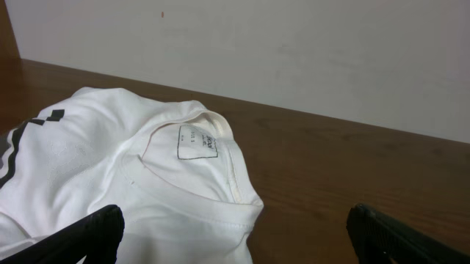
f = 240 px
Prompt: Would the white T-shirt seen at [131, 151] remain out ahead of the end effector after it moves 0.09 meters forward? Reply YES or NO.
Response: YES

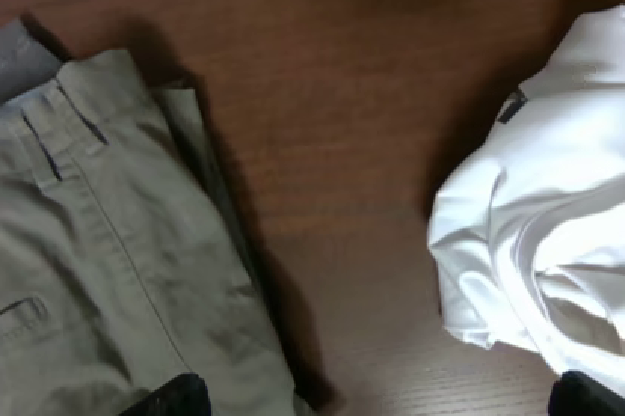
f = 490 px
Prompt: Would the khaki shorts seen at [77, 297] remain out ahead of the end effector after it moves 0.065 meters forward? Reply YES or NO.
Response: YES

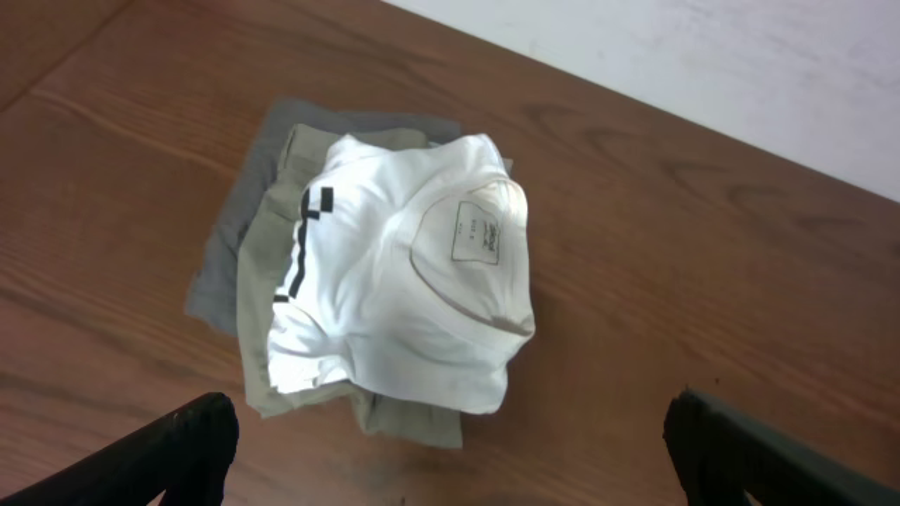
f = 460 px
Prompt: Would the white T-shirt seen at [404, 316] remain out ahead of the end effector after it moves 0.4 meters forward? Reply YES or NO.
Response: NO

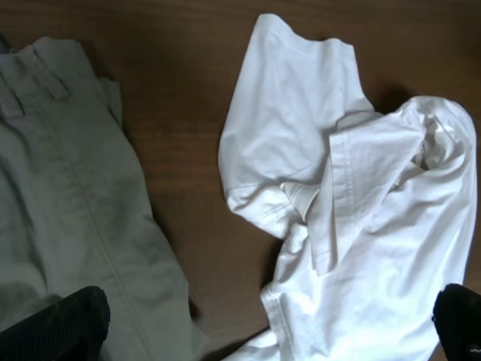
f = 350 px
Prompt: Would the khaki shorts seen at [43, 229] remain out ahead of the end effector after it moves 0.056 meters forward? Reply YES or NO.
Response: YES

